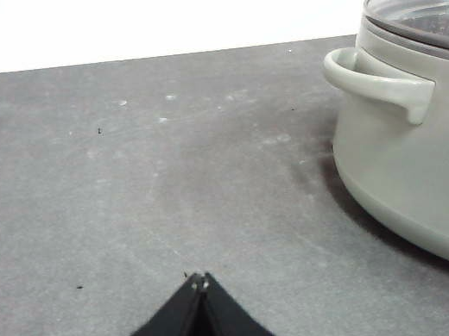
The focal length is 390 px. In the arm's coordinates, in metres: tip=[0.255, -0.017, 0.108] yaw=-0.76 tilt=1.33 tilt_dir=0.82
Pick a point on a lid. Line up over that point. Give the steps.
Lid: at (439, 23)
Spot straight below the gripper: below the image
Gap right in the image ~ 0.202 m
Gap up in the image ~ 0.261 m
Image right, in the arm's axes = (cos(yaw), sin(yaw)) = (cos(-0.76), sin(-0.76)) = (0.725, -0.689)
Image up, in the arm's axes = (-sin(yaw), cos(yaw)) = (0.689, 0.725)
Move = gap right * image right + gap up * image up = 0.202 * (0.725, -0.689) + 0.261 * (0.689, 0.725) = (0.326, 0.050) m
Goal = tip + move = (0.255, -0.017) + (0.326, 0.050) = (0.581, 0.033) m
Distance to move = sqrt(0.326**2 + 0.050**2) = 0.330 m
Lined up already (within 0.02 m)? 0.330 >= 0.02, so no
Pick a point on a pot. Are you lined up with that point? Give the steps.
Pot: at (402, 141)
Spot straight below the gripper: below the image
Gap right in the image ~ 0.118 m
Gap up in the image ~ 0.116 m
Image right, in the arm's axes = (cos(yaw), sin(yaw)) = (cos(-0.76), sin(-0.76)) = (0.725, -0.689)
Image up, in the arm's axes = (-sin(yaw), cos(yaw)) = (0.689, 0.725)
Move = gap right * image right + gap up * image up = 0.118 * (0.725, -0.689) + 0.116 * (0.689, 0.725) = (0.165, 0.003) m
Goal = tip + move = (0.255, -0.017) + (0.165, 0.003) = (0.420, -0.014) m
Distance to move = sqrt(0.165**2 + 0.003**2) = 0.165 m
Lined up (within 0.02 m)? 0.165 >= 0.02, so no
